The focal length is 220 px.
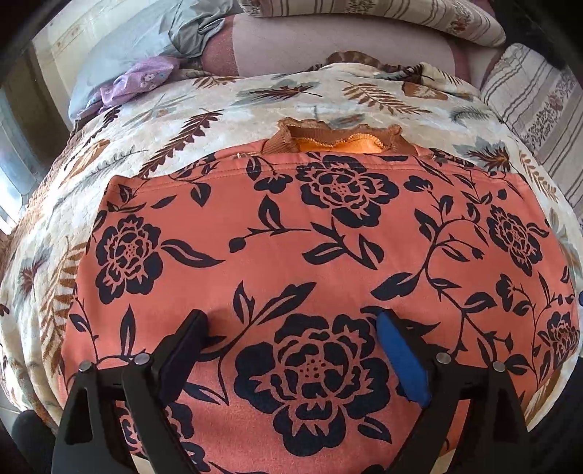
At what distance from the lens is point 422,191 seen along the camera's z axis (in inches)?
5.79

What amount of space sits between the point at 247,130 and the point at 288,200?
0.158m

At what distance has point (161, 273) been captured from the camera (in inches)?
4.75

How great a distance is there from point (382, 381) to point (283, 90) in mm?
416

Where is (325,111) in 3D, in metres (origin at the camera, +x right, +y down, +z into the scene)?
(0.048, -0.190, 0.260)

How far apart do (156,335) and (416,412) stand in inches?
5.46

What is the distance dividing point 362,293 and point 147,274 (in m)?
0.128

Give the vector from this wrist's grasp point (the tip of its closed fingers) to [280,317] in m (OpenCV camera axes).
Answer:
(-0.005, -0.003, -0.028)

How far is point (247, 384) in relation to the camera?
0.285 feet

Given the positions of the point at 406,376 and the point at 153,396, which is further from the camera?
the point at 406,376

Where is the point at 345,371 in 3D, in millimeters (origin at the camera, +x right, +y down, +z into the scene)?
(25, 54, 87)

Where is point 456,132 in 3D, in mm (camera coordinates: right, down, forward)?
(266, -190, 246)

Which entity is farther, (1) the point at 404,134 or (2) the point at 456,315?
(1) the point at 404,134

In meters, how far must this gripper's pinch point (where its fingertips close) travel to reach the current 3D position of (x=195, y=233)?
0.077

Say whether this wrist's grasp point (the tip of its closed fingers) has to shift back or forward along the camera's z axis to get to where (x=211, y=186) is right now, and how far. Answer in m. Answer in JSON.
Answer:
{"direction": "forward", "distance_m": 0.030}

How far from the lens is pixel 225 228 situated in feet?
0.448

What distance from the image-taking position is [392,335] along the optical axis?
0.085 metres

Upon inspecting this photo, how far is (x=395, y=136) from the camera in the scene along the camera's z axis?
0.193 metres

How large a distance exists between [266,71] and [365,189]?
18.63 inches

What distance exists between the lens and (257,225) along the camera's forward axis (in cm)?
13.6

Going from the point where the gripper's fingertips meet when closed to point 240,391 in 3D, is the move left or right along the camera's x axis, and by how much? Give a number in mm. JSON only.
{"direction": "left", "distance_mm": 22}

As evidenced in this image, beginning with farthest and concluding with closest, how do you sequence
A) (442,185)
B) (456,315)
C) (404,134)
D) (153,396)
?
(404,134)
(442,185)
(456,315)
(153,396)

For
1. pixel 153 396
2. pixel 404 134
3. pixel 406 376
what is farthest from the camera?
pixel 404 134

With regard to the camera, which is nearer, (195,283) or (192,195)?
(195,283)

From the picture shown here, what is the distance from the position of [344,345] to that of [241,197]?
0.377 ft

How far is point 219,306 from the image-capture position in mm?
108

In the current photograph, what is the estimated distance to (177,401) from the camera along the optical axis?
0.082 meters
